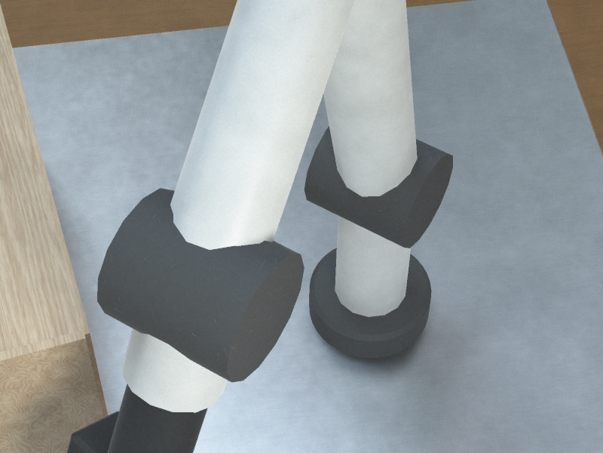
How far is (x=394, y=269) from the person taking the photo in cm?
112.3

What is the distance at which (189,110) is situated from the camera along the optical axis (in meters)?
1.355

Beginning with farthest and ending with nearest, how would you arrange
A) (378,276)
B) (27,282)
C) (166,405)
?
(378,276), (27,282), (166,405)

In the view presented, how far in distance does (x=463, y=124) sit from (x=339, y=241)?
281 mm

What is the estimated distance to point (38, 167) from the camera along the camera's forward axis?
962 mm

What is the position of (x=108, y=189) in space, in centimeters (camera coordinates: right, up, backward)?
(-18.0, 3.5, -129.6)

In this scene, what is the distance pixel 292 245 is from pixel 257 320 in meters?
0.504

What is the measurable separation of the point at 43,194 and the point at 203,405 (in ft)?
0.751

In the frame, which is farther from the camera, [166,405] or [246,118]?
[166,405]

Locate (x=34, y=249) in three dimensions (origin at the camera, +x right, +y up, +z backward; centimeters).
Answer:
(-17.8, -1.5, -92.1)

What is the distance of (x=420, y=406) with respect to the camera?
1.160 m

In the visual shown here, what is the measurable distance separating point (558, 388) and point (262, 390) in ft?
0.820

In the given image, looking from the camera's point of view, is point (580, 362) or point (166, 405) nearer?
point (166, 405)

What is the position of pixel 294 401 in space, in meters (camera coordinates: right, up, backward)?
(-0.006, -0.147, -1.162)

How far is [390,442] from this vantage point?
1139 mm

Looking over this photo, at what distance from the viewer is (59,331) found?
2.896ft

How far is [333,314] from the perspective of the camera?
3.846 feet

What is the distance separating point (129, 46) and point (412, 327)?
44.7 centimetres

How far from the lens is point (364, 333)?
116.1cm

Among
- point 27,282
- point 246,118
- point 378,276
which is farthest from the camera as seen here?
point 378,276

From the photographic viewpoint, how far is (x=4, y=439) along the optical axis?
3.094 ft

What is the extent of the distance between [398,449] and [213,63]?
46.3 centimetres
